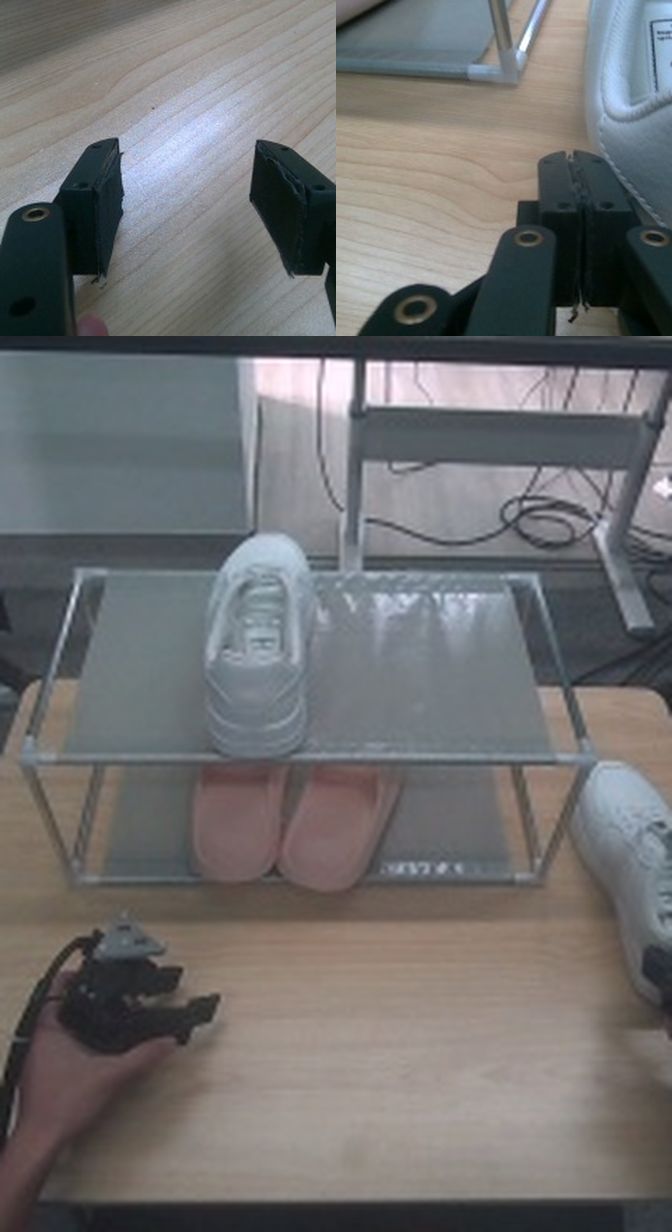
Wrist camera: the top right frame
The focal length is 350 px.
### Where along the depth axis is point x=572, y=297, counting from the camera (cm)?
8.1 centimeters

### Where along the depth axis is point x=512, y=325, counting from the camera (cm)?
5.1 centimeters

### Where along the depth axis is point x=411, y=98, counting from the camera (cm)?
24.8 centimeters

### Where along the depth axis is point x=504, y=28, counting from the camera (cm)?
20.8 centimeters

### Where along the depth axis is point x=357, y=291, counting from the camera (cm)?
16.8 centimeters

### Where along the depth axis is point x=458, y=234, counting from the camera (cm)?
17.7 centimeters

